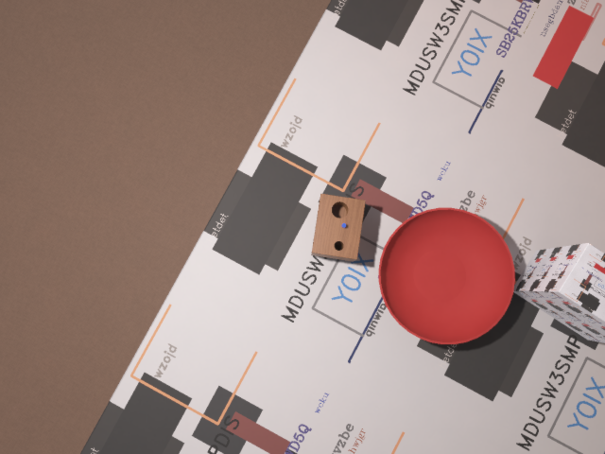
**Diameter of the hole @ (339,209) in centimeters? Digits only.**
2.3

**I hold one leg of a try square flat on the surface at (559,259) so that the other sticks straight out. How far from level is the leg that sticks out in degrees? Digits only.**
0

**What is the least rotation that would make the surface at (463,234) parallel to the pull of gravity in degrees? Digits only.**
54

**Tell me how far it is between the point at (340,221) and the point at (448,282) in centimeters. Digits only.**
19.8

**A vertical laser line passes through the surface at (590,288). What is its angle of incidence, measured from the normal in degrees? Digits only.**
0

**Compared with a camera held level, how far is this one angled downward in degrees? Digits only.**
85

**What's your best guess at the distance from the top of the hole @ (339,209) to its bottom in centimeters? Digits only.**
3.7

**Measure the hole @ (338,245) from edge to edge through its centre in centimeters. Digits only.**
1.4

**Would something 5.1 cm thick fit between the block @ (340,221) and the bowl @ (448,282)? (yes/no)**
no

